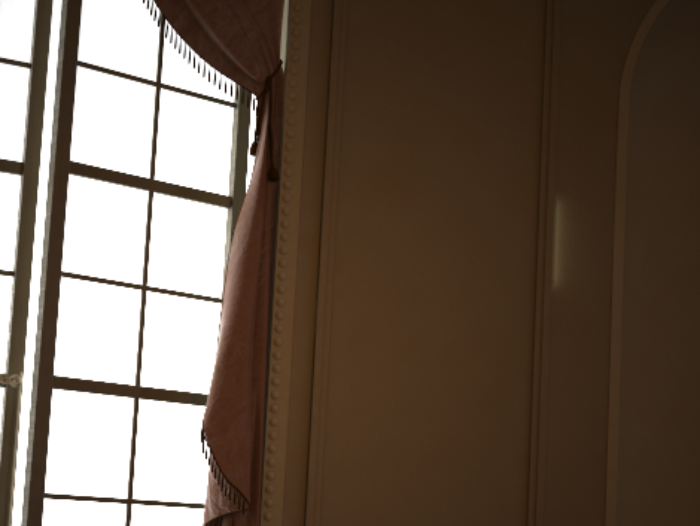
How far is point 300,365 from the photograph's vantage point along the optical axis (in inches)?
151

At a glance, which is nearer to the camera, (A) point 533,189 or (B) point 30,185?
(B) point 30,185

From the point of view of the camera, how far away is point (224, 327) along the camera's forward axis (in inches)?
147

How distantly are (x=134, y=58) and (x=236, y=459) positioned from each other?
1244 millimetres

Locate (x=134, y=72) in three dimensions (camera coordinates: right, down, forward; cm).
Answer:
(-64, -57, 397)

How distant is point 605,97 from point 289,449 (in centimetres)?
144

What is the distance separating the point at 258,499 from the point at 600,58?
1703 mm

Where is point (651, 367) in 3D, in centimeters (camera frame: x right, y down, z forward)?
(96, 34, 427)

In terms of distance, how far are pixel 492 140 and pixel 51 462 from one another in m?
1.63

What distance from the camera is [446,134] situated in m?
4.07

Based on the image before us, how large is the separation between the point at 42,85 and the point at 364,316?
3.81ft

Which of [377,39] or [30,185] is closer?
[30,185]

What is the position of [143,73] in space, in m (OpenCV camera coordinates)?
(-0.62, -0.56, 3.99)

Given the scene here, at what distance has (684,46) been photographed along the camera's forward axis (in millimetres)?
4425

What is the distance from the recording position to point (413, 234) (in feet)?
13.1

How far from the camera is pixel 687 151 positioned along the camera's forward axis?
14.7 feet

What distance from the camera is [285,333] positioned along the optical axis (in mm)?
3842

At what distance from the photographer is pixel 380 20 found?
4.09 metres

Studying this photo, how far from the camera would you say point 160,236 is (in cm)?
395

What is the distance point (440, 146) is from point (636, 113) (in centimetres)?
69
